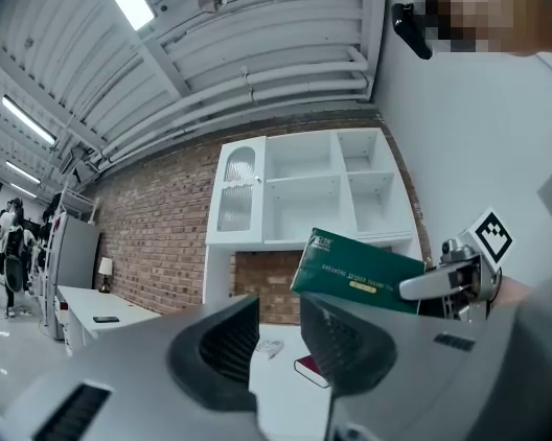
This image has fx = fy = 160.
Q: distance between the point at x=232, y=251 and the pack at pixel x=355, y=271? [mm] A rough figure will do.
About 937 mm
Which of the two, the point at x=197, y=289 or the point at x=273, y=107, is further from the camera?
The point at x=273, y=107
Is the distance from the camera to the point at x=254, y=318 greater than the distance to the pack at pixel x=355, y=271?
No
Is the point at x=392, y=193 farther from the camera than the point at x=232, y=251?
No
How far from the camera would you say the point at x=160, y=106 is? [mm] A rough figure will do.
About 1451 mm
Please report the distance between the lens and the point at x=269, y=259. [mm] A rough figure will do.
About 992 mm
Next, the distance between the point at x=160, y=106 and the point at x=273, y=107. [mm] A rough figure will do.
About 1475 mm
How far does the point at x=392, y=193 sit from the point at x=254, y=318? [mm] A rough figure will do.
About 912 mm
